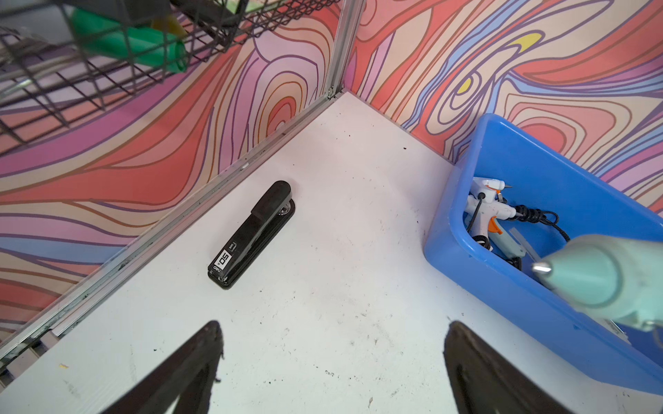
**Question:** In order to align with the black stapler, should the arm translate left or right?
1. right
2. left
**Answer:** 2

